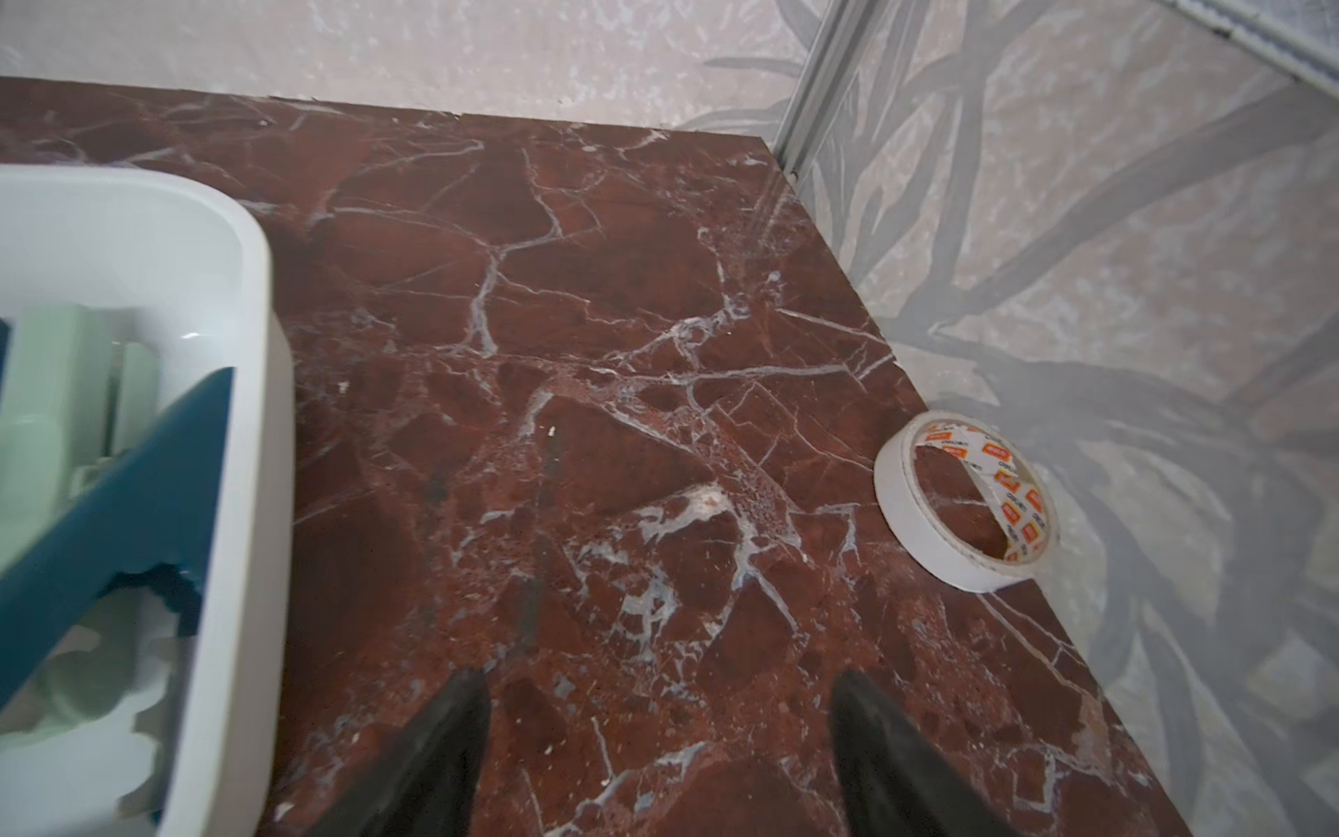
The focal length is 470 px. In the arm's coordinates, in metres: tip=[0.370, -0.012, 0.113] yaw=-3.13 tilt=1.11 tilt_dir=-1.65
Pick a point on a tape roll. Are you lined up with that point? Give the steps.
Tape roll: pixel (1015, 495)
Where the gripper would land if it went straight down: (601, 737)
Gap right in the image: about 0.231 m
Gap up in the image: about 0.117 m
Image right, in the arm's axes = (cos(yaw), sin(yaw)) = (cos(-3.13), sin(-3.13)) = (-1.000, -0.012)
Image up, in the arm's axes = (-sin(yaw), cos(yaw)) = (0.012, -1.000)
Move = gap right * image right + gap up * image up = 0.231 * (-1.000, -0.012) + 0.117 * (0.012, -1.000) = (-0.230, -0.120) m
Target = tip + move = (0.370, -0.012) + (-0.230, -0.120) = (0.140, -0.132) m
Length of the move = sqrt((-0.230)^2 + (-0.120)^2) = 0.259 m
Lined up (within 0.02 m)? 0.259 >= 0.02, so no
